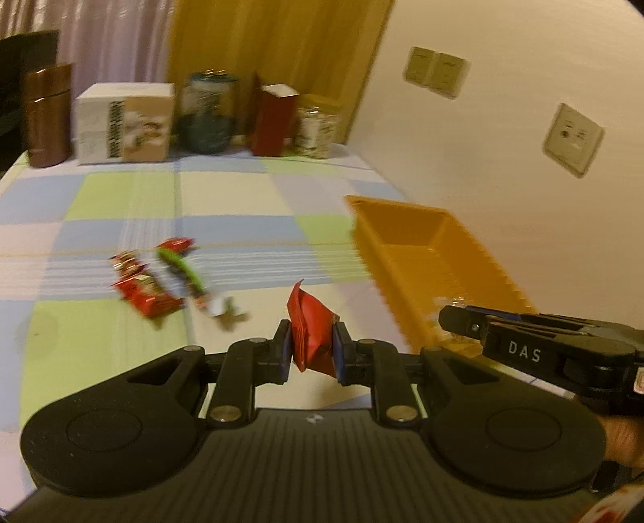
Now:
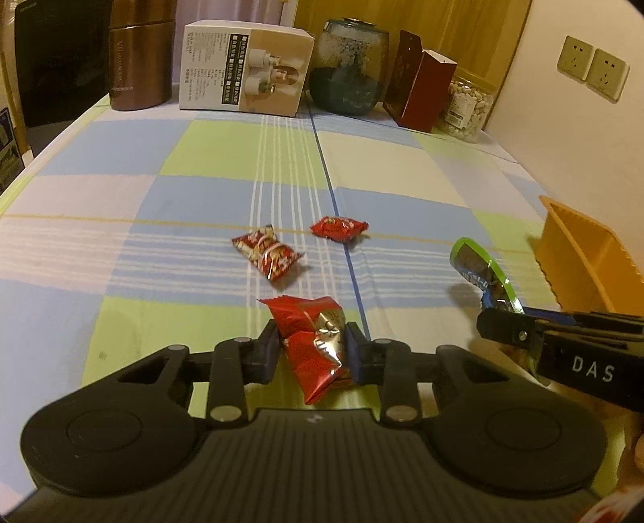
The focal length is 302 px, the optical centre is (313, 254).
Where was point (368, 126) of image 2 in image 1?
[223, 160]
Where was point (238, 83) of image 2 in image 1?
[119, 140]
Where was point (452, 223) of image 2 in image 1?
[272, 229]
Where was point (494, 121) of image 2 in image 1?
[353, 133]
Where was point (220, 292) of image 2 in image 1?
[101, 291]
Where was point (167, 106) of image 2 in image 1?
[69, 162]
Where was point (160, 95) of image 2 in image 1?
[64, 153]
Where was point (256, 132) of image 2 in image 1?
[132, 179]
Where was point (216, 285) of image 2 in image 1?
[99, 287]
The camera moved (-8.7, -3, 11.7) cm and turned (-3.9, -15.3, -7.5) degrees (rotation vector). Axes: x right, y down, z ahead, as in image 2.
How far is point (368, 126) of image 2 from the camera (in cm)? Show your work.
Same point in image 1: (223, 160)
Lens distortion: too large to triangulate
Depth: about 44.3 cm
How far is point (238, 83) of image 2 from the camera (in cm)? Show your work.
Same point in image 1: (119, 140)
Lens distortion: too large to triangulate
Depth: about 36.4 cm
